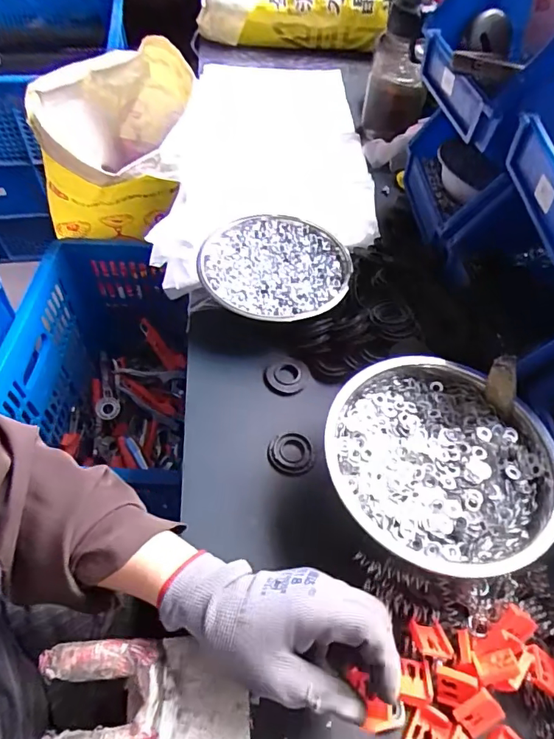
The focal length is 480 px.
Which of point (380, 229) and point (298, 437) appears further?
point (380, 229)

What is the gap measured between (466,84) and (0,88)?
99.6 cm

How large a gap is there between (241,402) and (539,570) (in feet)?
0.973

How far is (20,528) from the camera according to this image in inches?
14.26

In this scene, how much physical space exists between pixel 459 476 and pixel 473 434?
4.5 cm

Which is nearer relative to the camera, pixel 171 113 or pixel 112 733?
pixel 112 733

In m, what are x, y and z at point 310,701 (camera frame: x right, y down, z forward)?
(0.019, 0.195, 0.284)

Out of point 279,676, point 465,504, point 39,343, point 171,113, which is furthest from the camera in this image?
point 171,113

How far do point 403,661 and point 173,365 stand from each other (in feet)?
2.562

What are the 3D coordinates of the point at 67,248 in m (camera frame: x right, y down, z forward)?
(-0.389, -0.226, 0.902)

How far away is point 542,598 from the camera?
37.7cm

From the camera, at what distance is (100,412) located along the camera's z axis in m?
0.999

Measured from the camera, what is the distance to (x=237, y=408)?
491 mm

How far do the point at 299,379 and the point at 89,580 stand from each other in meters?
0.267

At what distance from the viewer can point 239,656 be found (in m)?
0.296

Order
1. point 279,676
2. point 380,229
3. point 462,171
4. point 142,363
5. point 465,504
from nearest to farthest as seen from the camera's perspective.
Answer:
1. point 279,676
2. point 465,504
3. point 462,171
4. point 380,229
5. point 142,363

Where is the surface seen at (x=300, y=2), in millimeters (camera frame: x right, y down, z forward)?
(45, -710, 936)

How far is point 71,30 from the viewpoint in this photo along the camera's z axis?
1399 mm

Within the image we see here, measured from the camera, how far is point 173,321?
1.071m

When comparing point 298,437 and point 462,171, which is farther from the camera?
point 462,171

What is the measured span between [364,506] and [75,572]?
21.7cm

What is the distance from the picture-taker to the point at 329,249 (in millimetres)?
575

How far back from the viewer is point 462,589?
38.1 cm
